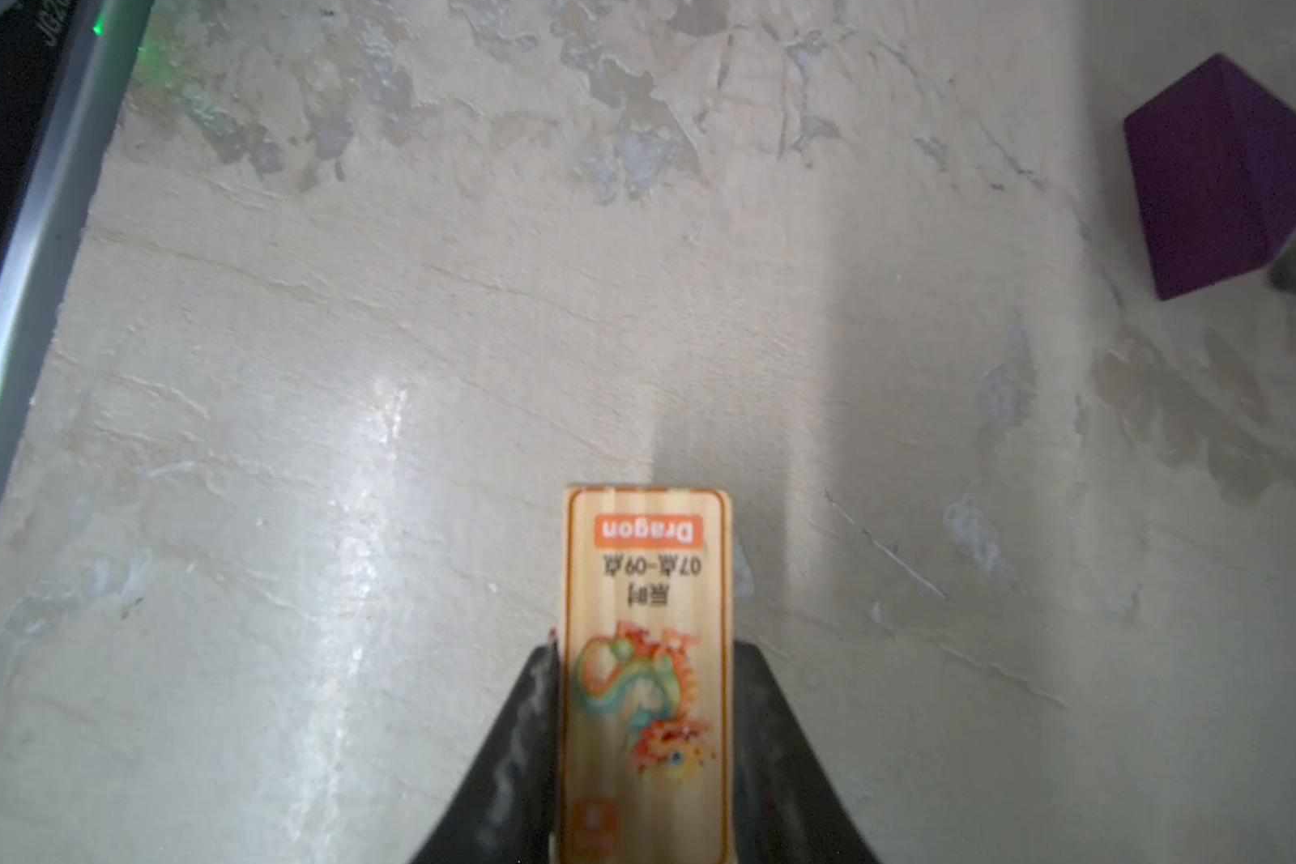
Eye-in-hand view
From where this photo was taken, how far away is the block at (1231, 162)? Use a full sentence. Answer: The range from the camera to the block at (1231, 162) is 5.7 inches.
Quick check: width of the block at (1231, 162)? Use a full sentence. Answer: The estimated width of the block at (1231, 162) is 2.2 inches.
